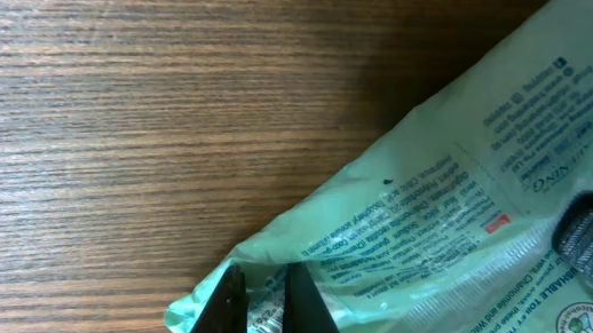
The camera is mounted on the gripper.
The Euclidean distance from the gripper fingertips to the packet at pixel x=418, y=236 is 1.6 inches.
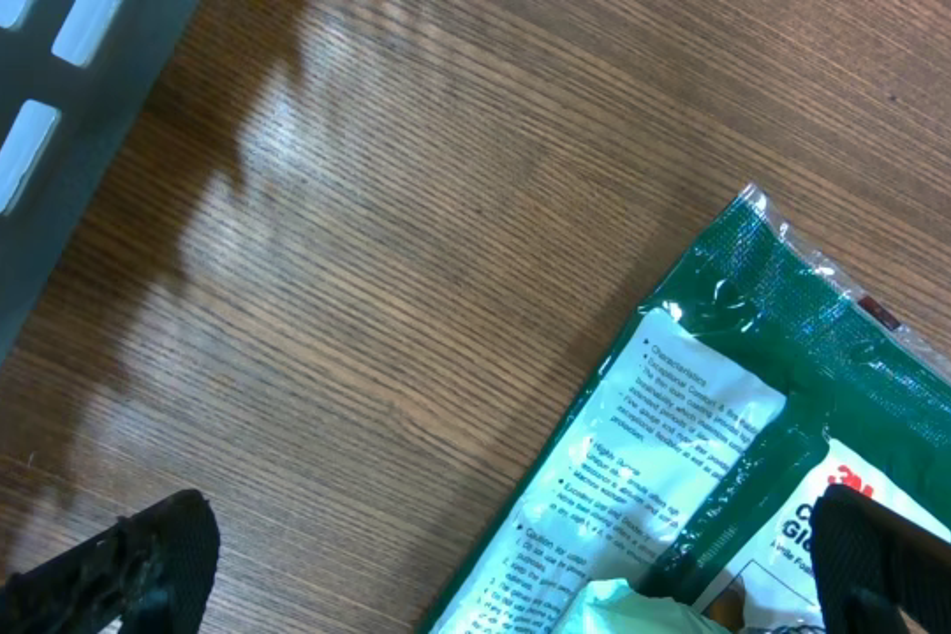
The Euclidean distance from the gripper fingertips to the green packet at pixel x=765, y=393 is 4.5 inches.
